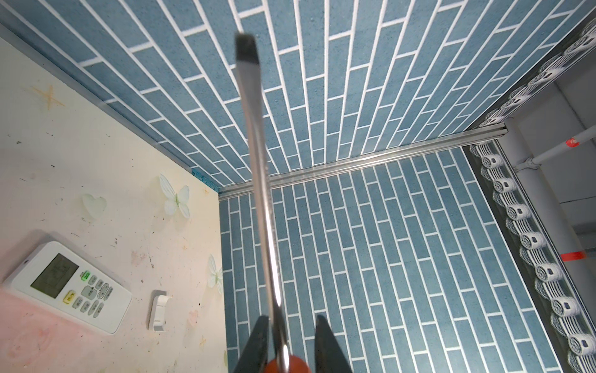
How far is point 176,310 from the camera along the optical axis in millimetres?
424

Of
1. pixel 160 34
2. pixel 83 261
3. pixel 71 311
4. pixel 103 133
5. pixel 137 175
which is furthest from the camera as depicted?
pixel 137 175

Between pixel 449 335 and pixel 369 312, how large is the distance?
0.677 feet

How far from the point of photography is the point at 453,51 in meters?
0.384

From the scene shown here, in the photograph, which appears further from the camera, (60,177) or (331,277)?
(331,277)

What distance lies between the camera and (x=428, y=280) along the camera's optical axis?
598 mm

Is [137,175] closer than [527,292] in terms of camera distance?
Yes

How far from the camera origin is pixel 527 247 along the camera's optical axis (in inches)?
22.86

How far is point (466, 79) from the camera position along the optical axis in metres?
0.454

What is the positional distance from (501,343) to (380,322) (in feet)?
0.970

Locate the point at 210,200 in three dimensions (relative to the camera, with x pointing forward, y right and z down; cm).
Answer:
(64.9, -24.8, -1.0)

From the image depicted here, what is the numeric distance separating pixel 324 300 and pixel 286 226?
24.4 centimetres

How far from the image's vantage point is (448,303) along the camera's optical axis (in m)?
0.576

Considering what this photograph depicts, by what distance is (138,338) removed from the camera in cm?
33.1

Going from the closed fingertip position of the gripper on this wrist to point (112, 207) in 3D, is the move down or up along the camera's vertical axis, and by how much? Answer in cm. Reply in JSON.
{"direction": "up", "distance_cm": 4.6}

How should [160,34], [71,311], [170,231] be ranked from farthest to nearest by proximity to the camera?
[170,231] → [160,34] → [71,311]

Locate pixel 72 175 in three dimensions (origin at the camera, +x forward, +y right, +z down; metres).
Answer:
(0.282, -0.294, -0.037)

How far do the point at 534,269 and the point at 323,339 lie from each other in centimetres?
82.3

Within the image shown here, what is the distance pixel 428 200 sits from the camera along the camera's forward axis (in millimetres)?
655

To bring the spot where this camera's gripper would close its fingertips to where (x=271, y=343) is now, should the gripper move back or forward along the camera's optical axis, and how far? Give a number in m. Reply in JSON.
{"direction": "forward", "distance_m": 0.114}

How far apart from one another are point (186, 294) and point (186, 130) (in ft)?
1.112

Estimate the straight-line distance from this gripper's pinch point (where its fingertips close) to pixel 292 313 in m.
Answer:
0.603

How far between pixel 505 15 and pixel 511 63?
14.5 cm

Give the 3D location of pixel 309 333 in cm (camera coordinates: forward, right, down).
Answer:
(61.5, 6.0, 35.7)

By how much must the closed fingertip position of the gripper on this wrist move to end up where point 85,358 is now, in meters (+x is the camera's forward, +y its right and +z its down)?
(0.162, -0.252, 0.127)

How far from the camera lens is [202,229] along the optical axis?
0.573 meters

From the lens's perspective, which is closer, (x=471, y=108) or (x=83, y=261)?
(x=83, y=261)
